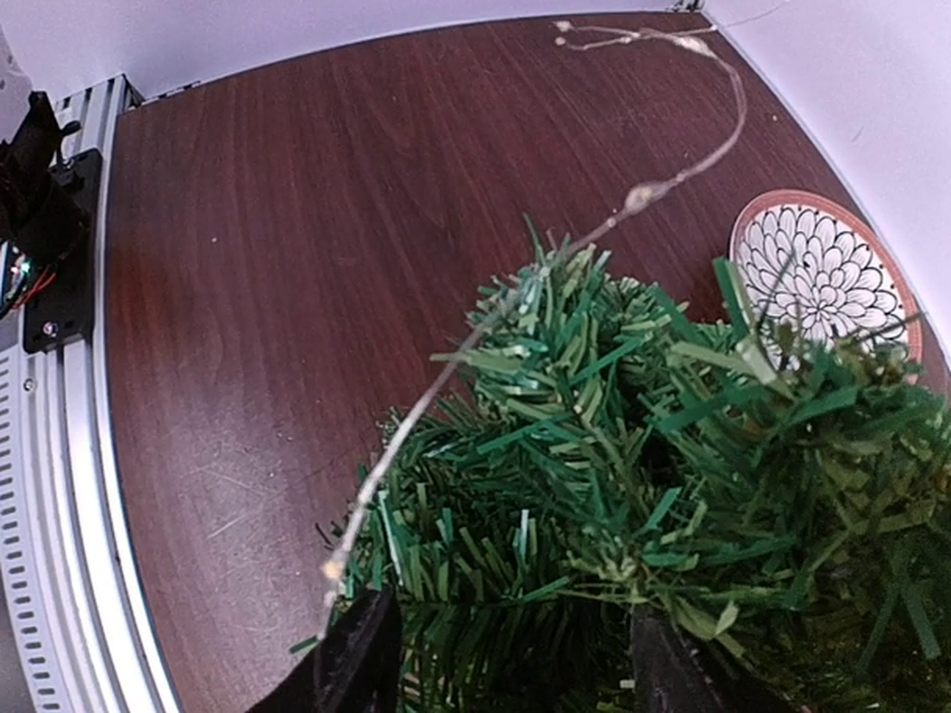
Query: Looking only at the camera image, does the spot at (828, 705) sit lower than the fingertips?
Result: yes
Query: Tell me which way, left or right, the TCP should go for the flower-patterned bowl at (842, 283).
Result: right
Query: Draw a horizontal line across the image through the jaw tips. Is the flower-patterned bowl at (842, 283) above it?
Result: yes
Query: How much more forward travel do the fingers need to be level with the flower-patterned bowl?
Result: 33.2 centimeters
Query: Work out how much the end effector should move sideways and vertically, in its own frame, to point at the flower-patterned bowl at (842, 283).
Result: right by 29.6 centimeters and down by 3.6 centimeters
